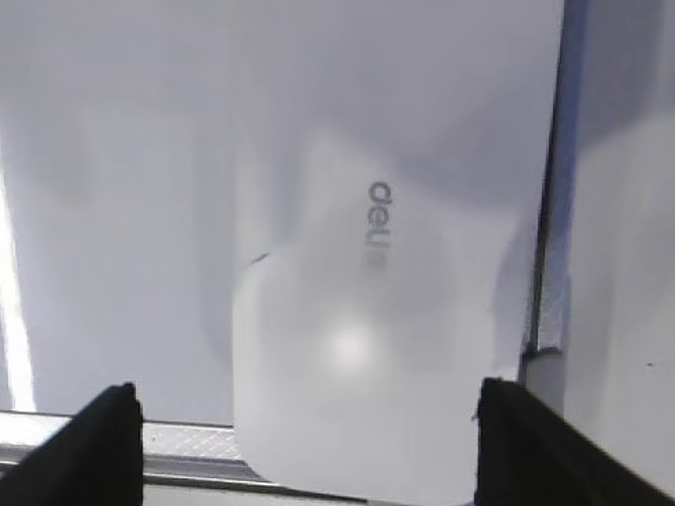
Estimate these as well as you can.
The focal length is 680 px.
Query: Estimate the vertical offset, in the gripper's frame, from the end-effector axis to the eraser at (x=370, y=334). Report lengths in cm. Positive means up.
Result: 0.3
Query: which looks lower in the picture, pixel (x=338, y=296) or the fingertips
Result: the fingertips
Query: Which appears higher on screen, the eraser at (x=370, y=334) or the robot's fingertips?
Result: the eraser at (x=370, y=334)
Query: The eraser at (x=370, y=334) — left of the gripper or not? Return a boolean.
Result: false
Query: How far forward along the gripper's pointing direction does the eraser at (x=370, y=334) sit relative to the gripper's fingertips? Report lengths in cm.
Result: 2.8
